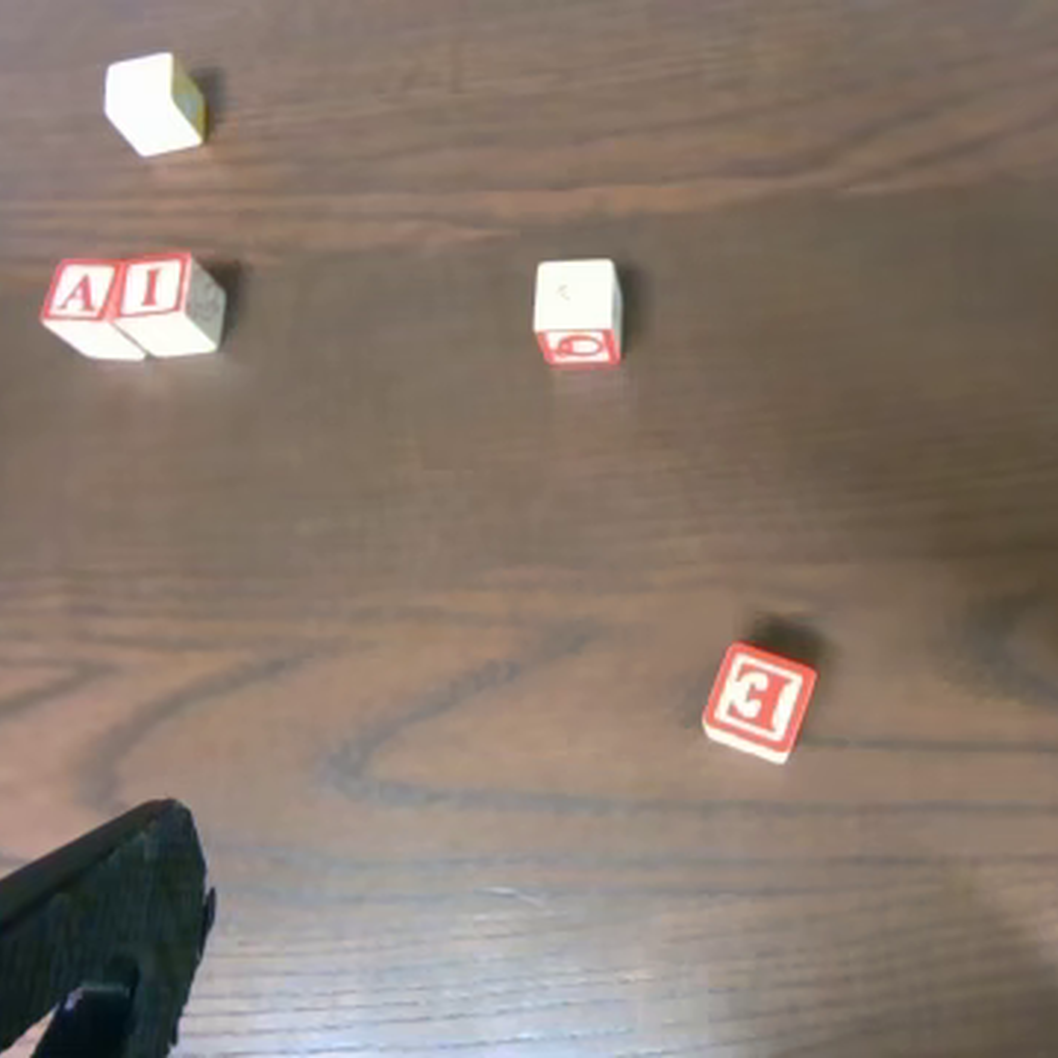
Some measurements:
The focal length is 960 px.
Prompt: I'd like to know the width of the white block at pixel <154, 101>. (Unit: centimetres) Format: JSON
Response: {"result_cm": 4.1}

